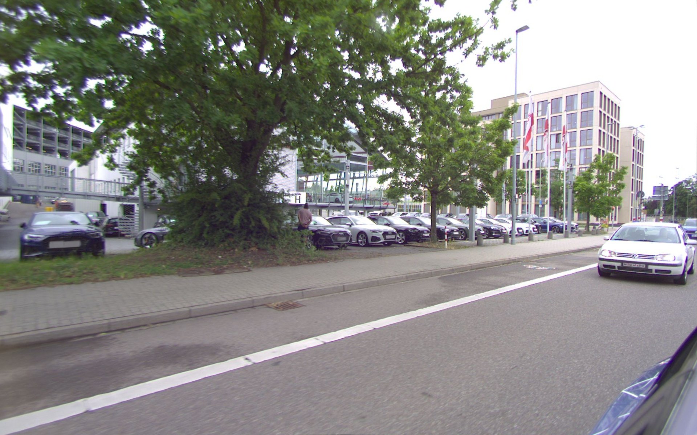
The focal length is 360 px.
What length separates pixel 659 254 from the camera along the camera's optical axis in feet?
27.6

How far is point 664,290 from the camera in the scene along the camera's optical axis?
7.52m

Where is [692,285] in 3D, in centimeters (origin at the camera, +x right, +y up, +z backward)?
(799, -158, -827)

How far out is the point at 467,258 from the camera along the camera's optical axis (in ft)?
38.4

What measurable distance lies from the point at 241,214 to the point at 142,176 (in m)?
3.99

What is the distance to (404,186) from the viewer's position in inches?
656

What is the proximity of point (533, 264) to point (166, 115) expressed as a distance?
11.0 meters

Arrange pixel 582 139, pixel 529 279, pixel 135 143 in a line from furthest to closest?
1. pixel 582 139
2. pixel 135 143
3. pixel 529 279

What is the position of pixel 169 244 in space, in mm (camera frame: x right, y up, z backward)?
(-5149, -874, -10627)

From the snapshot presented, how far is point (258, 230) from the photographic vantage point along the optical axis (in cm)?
1002

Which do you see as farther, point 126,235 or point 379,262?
point 126,235

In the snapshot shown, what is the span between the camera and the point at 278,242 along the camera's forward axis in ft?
32.7

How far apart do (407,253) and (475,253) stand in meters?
2.63

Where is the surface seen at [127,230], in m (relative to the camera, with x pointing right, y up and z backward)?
(-16.29, -1.24, -27.17)

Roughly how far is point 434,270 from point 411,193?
896 centimetres

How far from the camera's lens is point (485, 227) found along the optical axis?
23.8 metres

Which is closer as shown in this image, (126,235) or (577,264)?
(577,264)

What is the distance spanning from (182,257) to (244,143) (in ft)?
12.5

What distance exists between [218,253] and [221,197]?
1.46 m

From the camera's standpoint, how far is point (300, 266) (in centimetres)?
897

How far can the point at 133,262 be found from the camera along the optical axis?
8039mm

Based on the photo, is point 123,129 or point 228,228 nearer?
point 228,228

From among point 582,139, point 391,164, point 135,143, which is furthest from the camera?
point 582,139
